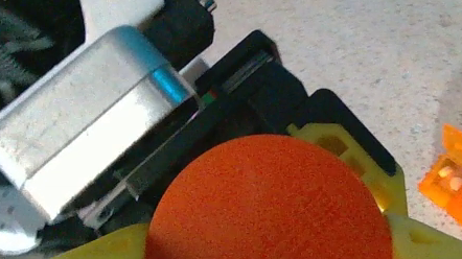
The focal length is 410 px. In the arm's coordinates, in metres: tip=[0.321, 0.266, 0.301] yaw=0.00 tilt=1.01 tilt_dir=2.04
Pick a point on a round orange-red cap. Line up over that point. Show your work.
Round orange-red cap: pixel (270, 246)
Where the gripper would land: (269, 245)
Error right in the image: about 0.009 m
Error up in the image: about -0.001 m
Image right, in the arm's axes = (cos(yaw), sin(yaw)) = (cos(0.00), sin(0.00)) = (1.000, 0.000)
Image up, in the arm's axes = (-sin(yaw), cos(yaw)) = (0.000, 1.000)
Move = error right * image right + error up * image up = 0.009 * (1.000, 0.000) + (-0.001) * (0.000, 1.000) = (0.009, -0.001) m
Goal = tip + move = (0.321, 0.266) + (0.009, -0.001) = (0.330, 0.265) m
Distance to move = sqrt(0.009^2 + (-0.001)^2) = 0.009 m
Lined up before the move (within 0.02 m)? 0.009 < 0.02, so yes
